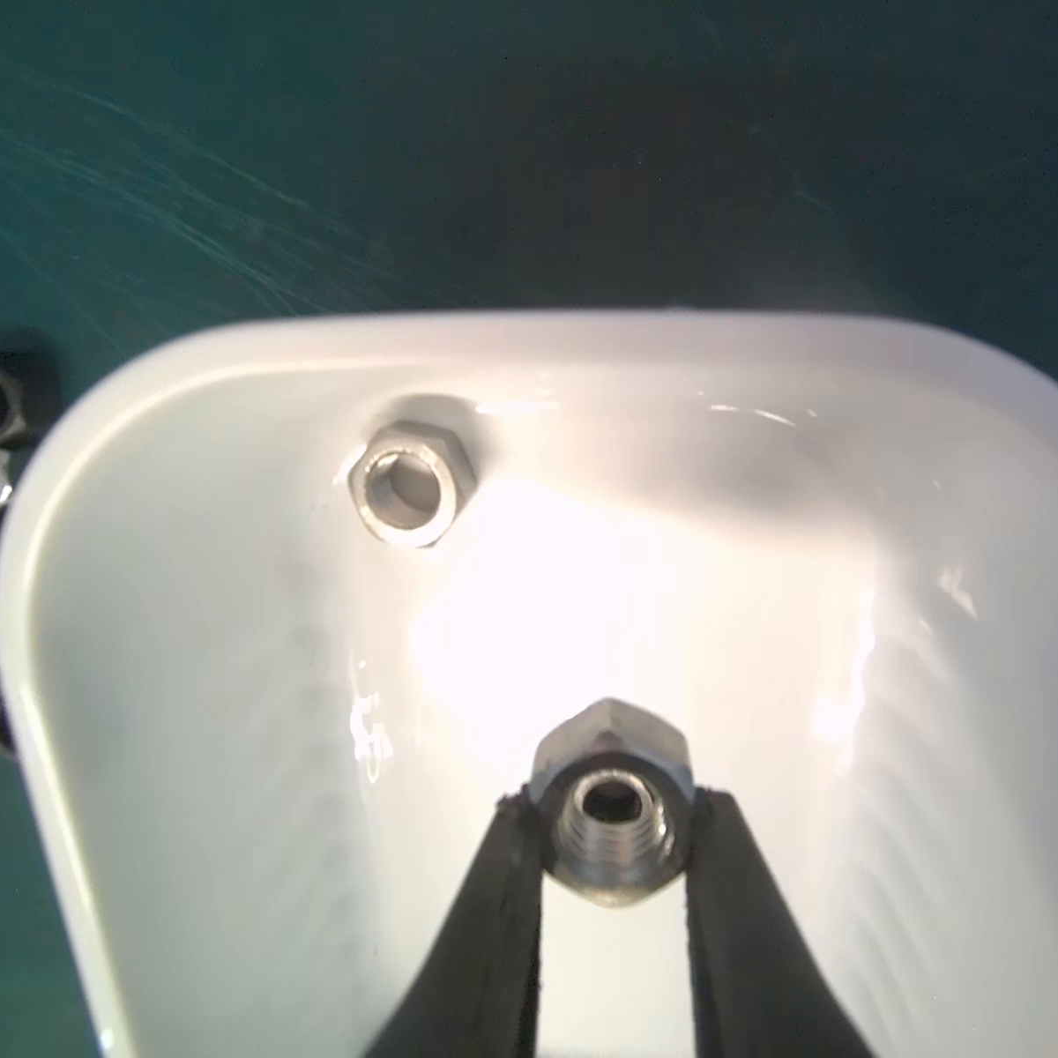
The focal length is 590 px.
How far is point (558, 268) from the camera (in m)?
0.129
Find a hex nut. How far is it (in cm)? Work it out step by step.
Position in the image: (412, 475)
Edges: (376, 536), (445, 430)
Apparent size = √((445 - 376)² + (536 - 430)²) = 126 px
Real size ≈ 2.6 cm
Depth = focal length · real size / apparent size = 590 · 2.6 / 126 = 12.2 cm
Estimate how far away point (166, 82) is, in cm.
12.5
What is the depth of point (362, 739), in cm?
15.6
